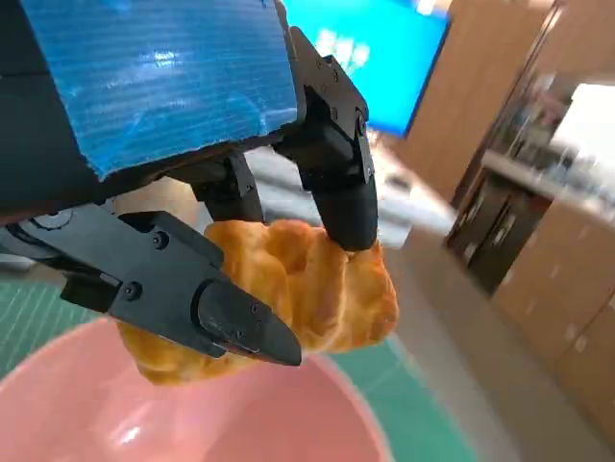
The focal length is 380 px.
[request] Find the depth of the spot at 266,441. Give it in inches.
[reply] 9.7
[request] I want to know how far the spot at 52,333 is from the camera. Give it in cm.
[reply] 31.9
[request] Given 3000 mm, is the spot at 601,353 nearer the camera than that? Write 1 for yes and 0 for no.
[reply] 1
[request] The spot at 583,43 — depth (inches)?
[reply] 94.4
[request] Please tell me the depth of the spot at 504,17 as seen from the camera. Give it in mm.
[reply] 2895
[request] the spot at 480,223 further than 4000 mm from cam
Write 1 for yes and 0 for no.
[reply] 0
